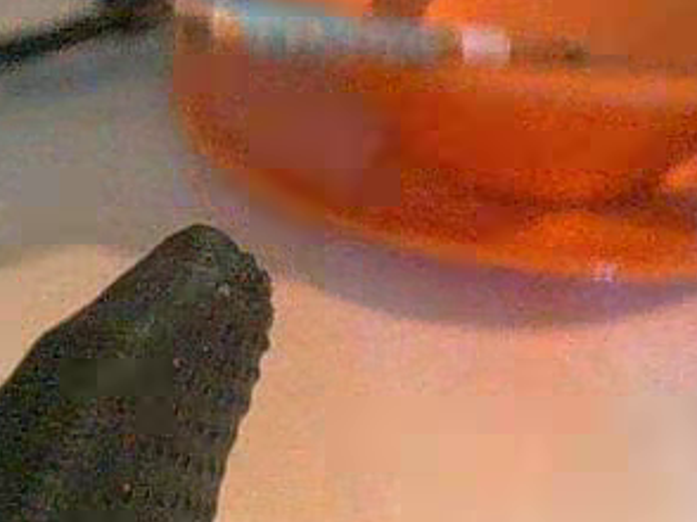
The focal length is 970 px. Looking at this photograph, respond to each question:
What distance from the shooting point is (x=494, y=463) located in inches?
7.65

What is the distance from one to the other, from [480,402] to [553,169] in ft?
0.244

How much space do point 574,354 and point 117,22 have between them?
221mm

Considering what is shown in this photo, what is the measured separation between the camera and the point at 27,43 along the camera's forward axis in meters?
0.347

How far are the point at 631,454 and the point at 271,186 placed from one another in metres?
0.119

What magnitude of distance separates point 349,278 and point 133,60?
0.534 ft

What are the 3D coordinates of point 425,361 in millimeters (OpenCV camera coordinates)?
(18, 23, 222)

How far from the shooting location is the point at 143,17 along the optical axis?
37.3 cm

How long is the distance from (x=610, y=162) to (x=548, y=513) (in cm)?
10.6

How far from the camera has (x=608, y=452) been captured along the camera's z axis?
0.197 metres

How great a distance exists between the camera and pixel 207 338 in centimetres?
9.0

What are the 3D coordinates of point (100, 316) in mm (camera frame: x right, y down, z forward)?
(-20, 4, 83)

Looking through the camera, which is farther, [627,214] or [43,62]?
[43,62]

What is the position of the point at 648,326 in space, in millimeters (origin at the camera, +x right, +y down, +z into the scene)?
(75, 17, 234)

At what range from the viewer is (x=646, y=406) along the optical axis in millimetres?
209

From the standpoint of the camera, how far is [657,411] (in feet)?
0.683

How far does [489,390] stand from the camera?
21.4 cm

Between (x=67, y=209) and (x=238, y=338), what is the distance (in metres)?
0.193

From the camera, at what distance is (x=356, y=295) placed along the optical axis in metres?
0.242
